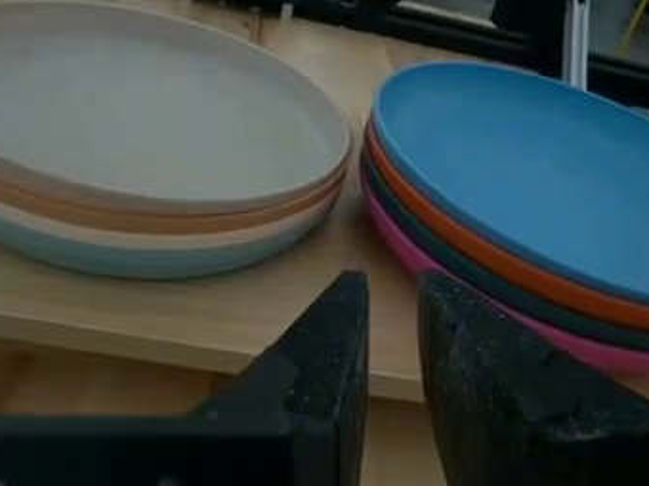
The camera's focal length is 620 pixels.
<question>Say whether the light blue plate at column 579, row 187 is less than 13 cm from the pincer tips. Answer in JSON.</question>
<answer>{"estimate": false}</answer>
